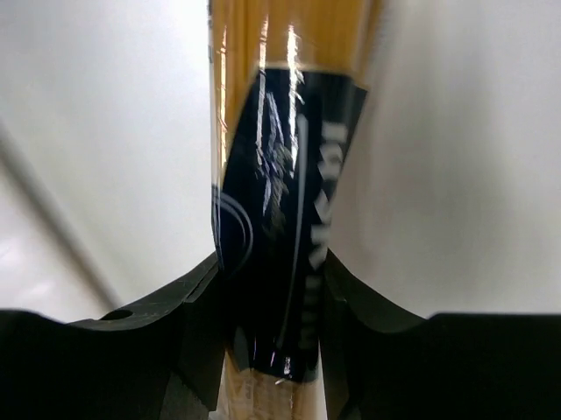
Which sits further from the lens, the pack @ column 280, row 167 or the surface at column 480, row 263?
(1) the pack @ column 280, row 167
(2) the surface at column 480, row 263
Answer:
(2) the surface at column 480, row 263
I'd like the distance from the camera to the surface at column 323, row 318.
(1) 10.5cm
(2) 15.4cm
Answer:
(1) 10.5cm
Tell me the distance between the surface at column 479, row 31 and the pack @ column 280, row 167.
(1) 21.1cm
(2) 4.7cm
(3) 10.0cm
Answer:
(3) 10.0cm
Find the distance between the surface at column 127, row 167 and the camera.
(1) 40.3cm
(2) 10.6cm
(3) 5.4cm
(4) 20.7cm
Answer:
(4) 20.7cm
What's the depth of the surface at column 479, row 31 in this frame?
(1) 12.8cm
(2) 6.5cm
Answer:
(1) 12.8cm
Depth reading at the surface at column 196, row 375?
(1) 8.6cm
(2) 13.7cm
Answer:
(1) 8.6cm
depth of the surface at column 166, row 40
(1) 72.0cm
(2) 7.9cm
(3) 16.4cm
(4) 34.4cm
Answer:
(3) 16.4cm
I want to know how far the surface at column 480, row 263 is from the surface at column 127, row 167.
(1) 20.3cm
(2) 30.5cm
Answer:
(1) 20.3cm
